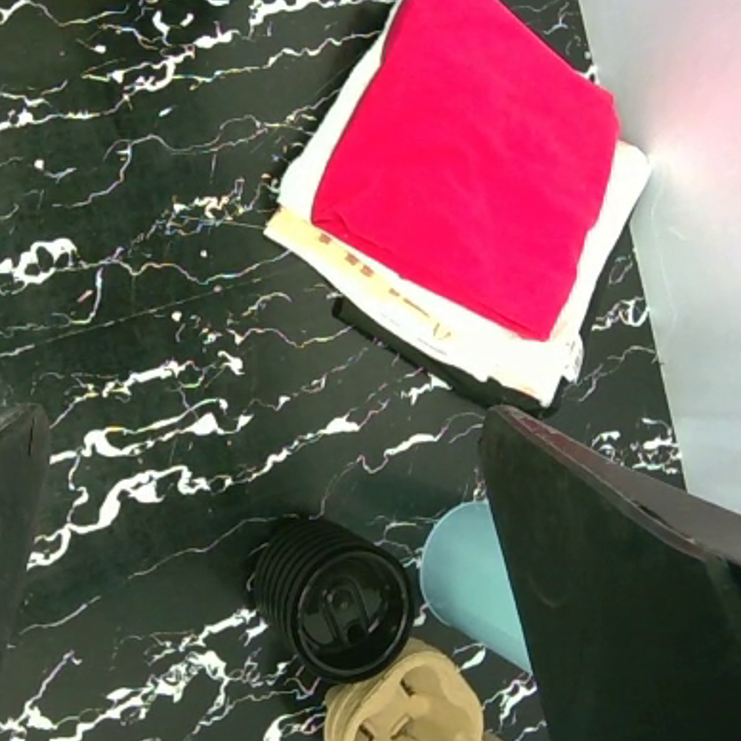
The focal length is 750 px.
Estimate the black ribbed cup near <333, 592>'s real width, not how big it looks in the image.

4.3 in

How far is the black ribbed cup near <333, 592> from where the picture was taken?

19.5 in

